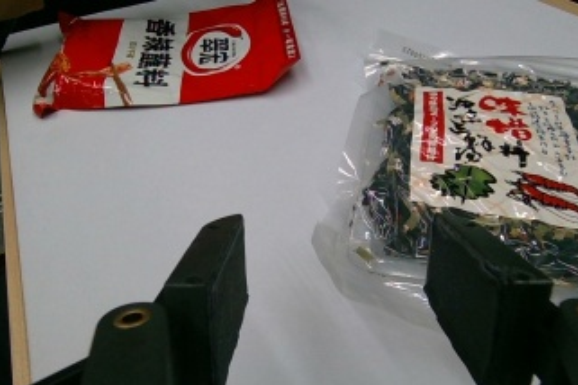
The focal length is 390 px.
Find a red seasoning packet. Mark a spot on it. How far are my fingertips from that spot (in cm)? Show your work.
Where the fingertips would meet: pixel (334, 238), depth ≈ 11.2 cm
Red seasoning packet: pixel (215, 54), depth ≈ 34.9 cm
Ahead = object depth - fingertip depth = 34.9 - 11.2 = 23.7 cm
Right of the fingertips ≈ -8.8 cm
Down from the fingertips ≈ -15.1 cm
Distance = √(ahead² + right² + down²) = √(23.7² + (-8.8)² + (-15.1)²) = 29.4 cm
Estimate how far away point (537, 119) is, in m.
0.252
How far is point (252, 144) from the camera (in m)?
0.272
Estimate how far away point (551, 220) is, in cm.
19.9
